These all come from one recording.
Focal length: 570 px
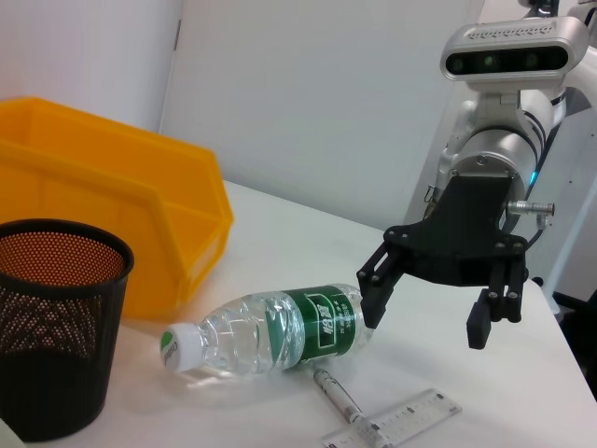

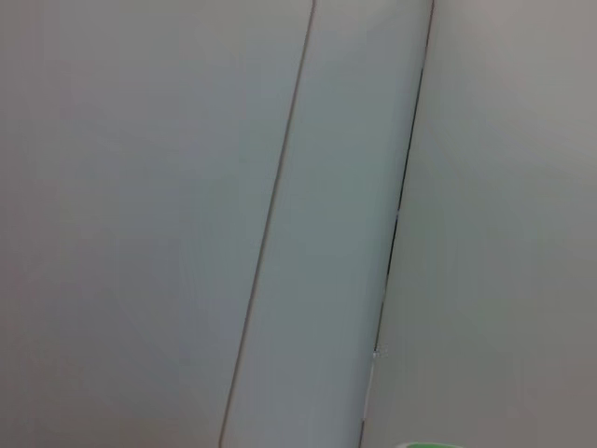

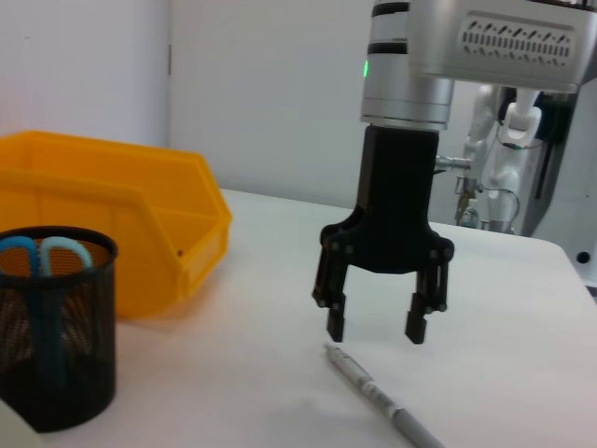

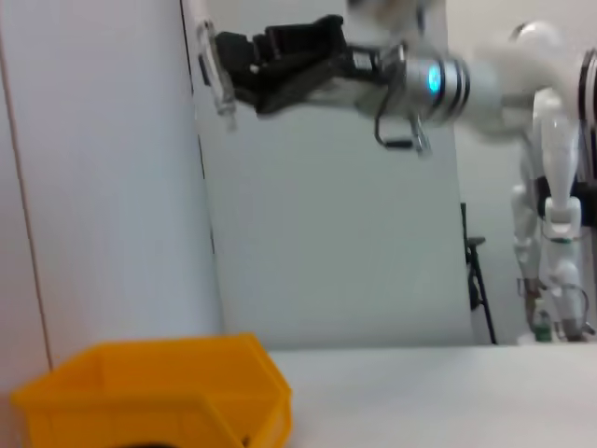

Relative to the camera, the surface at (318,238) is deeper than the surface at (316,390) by 15.8 cm.
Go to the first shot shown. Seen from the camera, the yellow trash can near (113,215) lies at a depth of 41.8 cm.
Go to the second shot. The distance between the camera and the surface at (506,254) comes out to 88.8 cm.
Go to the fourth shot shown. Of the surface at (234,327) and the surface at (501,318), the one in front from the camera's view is the surface at (234,327).
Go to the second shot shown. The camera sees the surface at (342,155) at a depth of 80.4 cm.
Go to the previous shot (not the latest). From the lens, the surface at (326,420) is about 38.1 cm away.
